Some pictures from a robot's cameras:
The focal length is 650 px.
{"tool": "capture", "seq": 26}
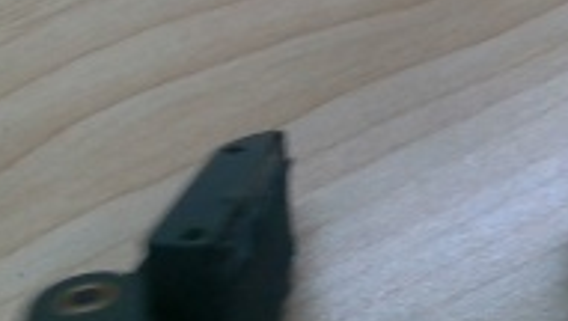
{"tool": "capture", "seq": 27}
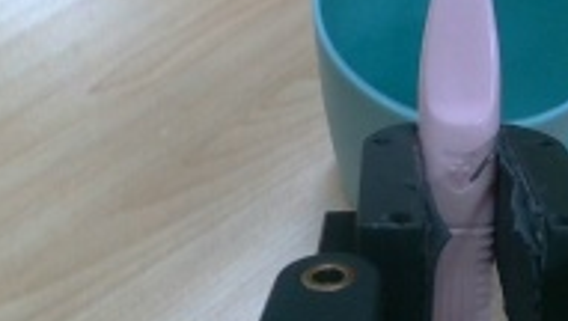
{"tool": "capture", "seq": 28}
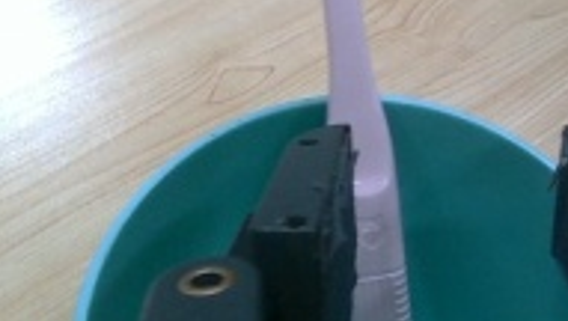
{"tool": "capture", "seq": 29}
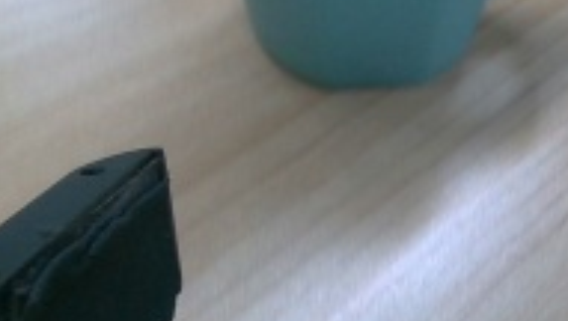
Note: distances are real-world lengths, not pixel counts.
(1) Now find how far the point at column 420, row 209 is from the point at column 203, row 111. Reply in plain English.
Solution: Straight line: 2.7 inches.
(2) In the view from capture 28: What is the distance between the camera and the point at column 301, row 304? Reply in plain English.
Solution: Estimated at 3.0 inches.
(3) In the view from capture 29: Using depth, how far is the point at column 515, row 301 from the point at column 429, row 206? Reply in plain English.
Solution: They're about 1.3 inches apart.
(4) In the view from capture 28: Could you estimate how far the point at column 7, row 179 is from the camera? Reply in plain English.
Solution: Close to 9.5 inches.
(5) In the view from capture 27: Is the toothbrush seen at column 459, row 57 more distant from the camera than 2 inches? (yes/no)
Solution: Yes.
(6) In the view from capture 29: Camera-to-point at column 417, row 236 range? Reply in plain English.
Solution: 6.5 inches, roughly.
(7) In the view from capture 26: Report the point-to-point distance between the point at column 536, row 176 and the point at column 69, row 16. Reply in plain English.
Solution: Somewhere around 3.9 inches.
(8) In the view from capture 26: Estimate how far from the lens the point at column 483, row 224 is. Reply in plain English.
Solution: It's roughly 4.3 inches from the lens.
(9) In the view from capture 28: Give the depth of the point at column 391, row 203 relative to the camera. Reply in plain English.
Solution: Looks like 4.4 inches.
